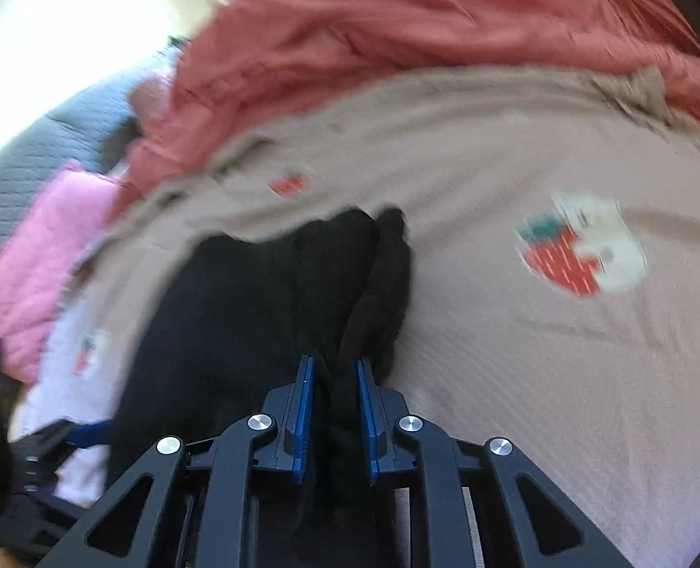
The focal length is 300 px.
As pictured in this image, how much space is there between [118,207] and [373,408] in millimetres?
877

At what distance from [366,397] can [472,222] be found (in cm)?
15.6

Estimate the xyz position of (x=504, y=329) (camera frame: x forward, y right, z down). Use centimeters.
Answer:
(14.4, 8.4, 2.4)

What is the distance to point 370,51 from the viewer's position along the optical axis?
375 mm

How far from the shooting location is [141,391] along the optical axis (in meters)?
0.12

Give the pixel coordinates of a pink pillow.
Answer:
(41,254)

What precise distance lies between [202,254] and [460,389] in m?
0.20

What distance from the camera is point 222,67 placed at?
418 mm

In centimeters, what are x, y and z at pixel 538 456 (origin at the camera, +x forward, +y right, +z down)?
(9.8, 8.7, 7.7)

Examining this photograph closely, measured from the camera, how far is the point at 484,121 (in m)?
0.28

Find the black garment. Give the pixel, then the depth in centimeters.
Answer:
(239, 323), 14.7 centimeters

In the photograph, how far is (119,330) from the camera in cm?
30.4

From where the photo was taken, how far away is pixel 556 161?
201mm

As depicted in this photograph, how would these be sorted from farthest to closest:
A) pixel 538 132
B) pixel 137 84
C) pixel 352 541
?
pixel 137 84, pixel 538 132, pixel 352 541

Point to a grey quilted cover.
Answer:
(7, 166)

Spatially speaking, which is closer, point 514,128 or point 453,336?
point 453,336

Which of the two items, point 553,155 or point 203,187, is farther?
point 203,187

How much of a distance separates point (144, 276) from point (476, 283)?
41.2cm

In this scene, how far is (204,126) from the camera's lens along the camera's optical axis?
45.1 centimetres

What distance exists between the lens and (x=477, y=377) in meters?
0.14
